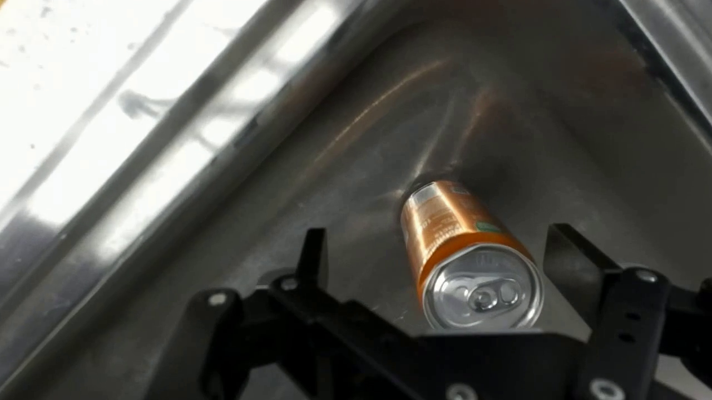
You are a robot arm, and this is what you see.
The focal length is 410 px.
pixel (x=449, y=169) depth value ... 0.272 m
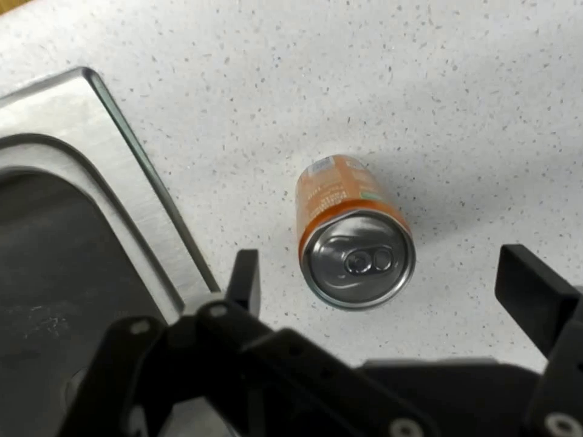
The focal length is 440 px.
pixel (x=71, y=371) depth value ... 0.512 m
